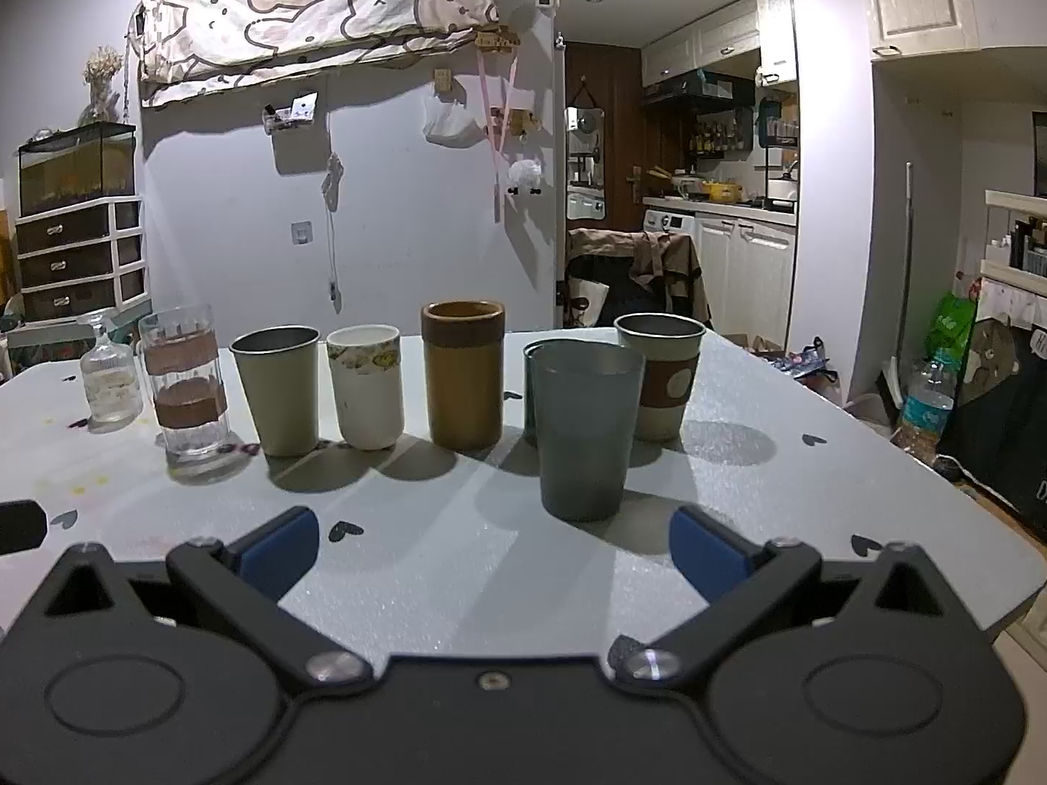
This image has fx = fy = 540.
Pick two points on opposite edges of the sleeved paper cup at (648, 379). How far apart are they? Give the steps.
Physical span ≈ 11.5 cm
Edge pixels: (636, 437), (663, 314)
Span in the image = √((663 − 636)² + (437 − 314)²) = 126 px
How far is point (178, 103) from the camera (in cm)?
111.0
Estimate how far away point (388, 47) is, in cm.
112.6
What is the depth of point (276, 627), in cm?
6.1
